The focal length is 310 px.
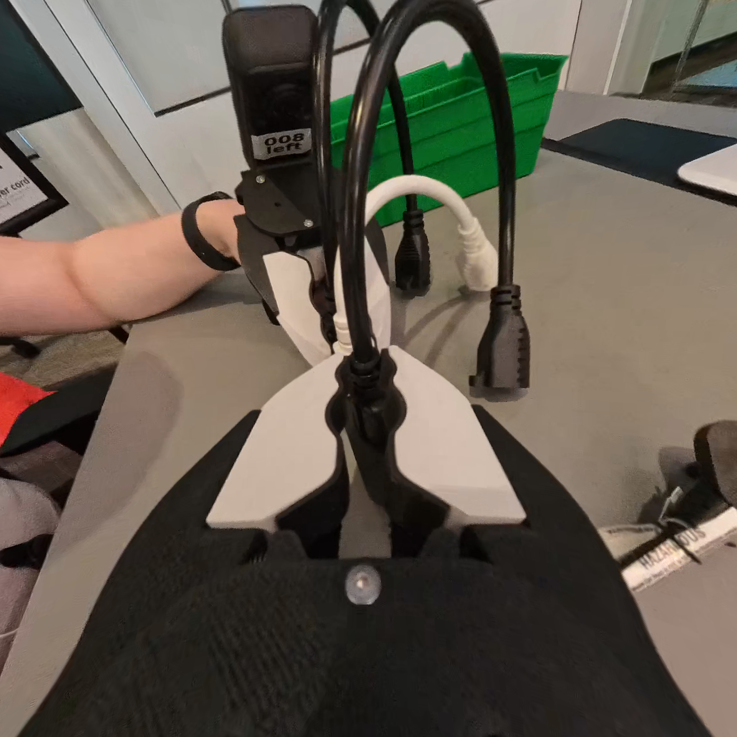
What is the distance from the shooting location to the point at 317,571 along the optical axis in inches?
2.04

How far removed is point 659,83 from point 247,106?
3.987 metres

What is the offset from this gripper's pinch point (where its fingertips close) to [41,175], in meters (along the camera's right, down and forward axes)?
(-0.686, -0.400, 0.505)

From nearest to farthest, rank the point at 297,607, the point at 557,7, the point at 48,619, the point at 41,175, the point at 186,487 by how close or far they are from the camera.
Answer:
1. the point at 297,607
2. the point at 186,487
3. the point at 48,619
4. the point at 41,175
5. the point at 557,7

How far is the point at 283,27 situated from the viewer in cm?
13.0

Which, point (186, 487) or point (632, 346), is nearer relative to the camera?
point (186, 487)

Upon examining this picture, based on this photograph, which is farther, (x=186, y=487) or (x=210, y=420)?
(x=210, y=420)

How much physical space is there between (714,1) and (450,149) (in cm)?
425.7

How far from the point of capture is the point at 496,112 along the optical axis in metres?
0.133

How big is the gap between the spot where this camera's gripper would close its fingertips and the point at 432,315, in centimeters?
13.7

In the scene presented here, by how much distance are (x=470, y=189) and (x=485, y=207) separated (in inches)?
1.41

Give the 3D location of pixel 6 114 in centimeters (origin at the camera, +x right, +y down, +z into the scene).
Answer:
(-106.9, -75.1, 91.4)

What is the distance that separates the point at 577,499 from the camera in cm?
15.4

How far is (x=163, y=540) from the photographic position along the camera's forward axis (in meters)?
0.060

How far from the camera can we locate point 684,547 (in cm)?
11.6

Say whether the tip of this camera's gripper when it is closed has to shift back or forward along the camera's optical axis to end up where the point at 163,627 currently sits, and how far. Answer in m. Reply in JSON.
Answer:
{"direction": "back", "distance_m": 0.100}

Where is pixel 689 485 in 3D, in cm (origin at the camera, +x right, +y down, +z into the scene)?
(15.1, 5.5, 14.6)

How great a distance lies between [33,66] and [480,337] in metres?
1.466

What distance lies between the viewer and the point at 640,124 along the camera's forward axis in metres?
0.406

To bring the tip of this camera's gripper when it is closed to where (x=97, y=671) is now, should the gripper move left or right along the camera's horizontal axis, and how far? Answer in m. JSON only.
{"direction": "left", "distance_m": 0.038}

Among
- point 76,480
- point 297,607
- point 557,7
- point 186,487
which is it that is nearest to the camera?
point 297,607

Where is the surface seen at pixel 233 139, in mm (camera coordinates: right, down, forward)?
(-965, -1639, 2218)

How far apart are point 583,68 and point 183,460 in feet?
12.249

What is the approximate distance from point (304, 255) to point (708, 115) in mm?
540

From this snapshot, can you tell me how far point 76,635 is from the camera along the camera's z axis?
0.165 metres

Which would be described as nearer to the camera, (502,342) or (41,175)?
(502,342)

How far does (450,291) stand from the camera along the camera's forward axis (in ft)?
0.914
